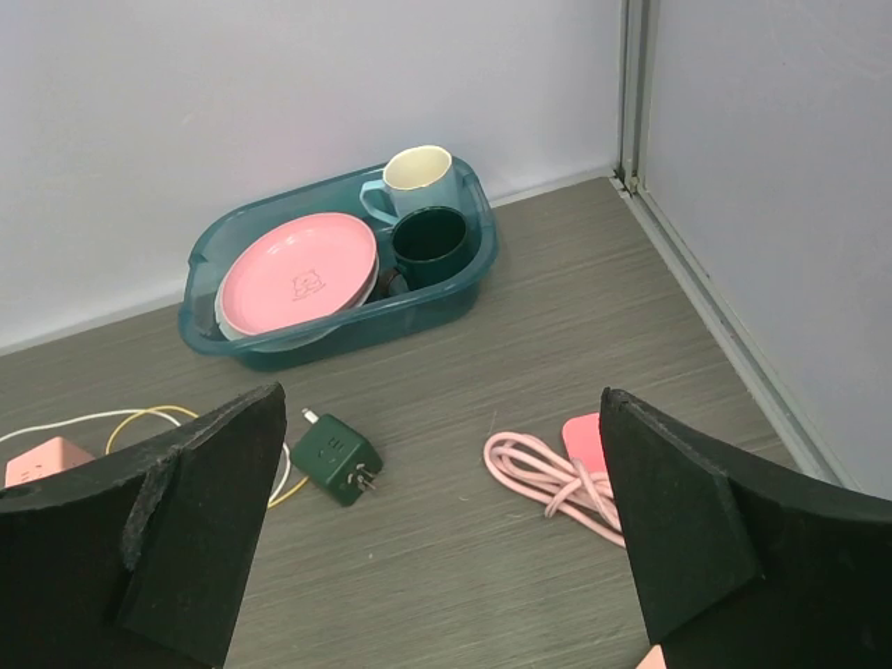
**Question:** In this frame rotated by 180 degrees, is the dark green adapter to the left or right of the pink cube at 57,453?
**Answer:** Left.

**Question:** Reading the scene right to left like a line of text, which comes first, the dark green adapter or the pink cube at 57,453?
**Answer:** The dark green adapter.

